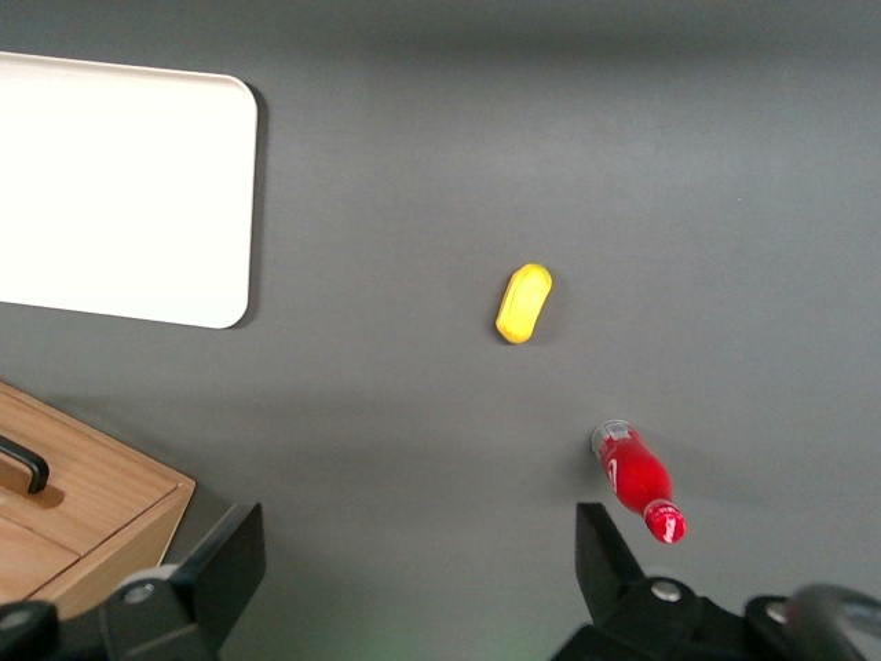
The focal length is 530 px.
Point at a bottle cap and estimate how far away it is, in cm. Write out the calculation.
Pixel: (665, 519)
Edges: (650, 531), (680, 511)
Size in the image = sqrt((680 - 650)**2 + (531 - 511)**2) = 36 px
True size ~ 2.8 cm
Depth = focal length * true size / size in the image = 530 * 2.8 / 36 = 41.2 cm
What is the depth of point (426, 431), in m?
0.603
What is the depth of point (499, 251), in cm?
56.6
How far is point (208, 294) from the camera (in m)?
0.588
